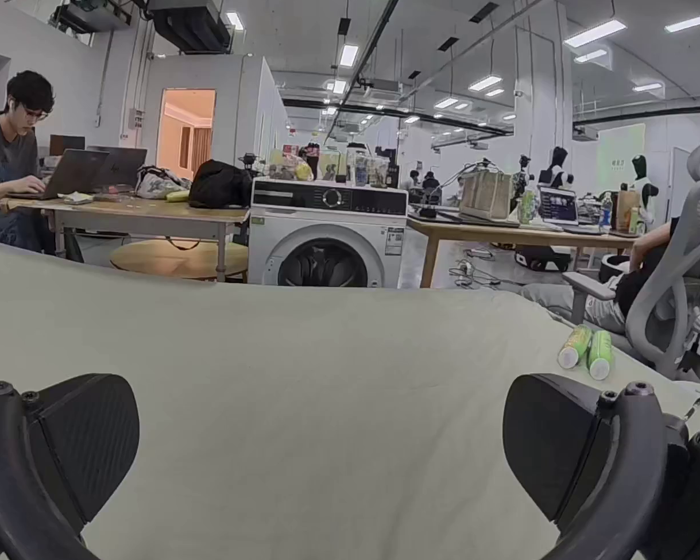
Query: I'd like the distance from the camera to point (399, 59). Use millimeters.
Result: 6968
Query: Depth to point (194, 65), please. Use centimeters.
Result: 472
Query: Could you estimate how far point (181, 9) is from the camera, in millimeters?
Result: 3245
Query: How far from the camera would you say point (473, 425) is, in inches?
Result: 16
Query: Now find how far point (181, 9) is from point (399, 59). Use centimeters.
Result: 562
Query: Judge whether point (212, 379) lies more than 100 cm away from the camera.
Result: No.
